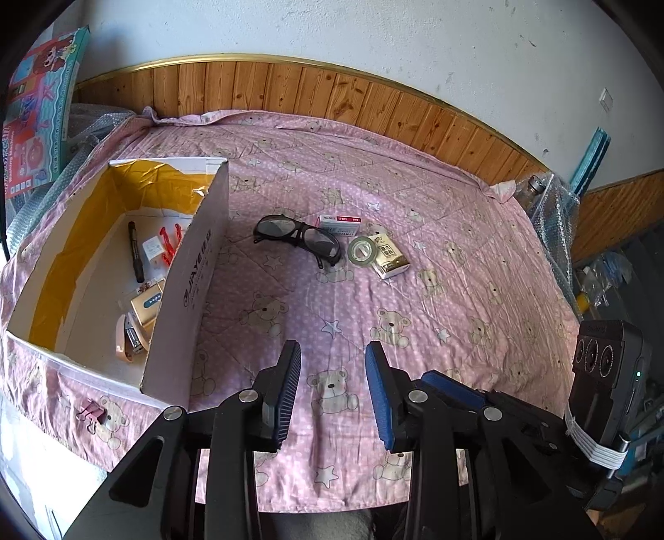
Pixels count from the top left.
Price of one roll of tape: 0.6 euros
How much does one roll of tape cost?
0.6 euros

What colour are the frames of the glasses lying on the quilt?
Black

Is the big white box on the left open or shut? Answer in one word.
Open

Looking at this photo, what's the depth of the pink quilt seen at 456,290? Roughly is fine.
0.43 m

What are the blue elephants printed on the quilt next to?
They're teddy bears, not blue elephants

Estimate the distance that separates the small carton seen at 344,224 and the cardboard box seen at 189,286. Roughly is fine.
0.26 m

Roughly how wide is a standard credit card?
A standard credit card is about 8.6 centimetres wide.

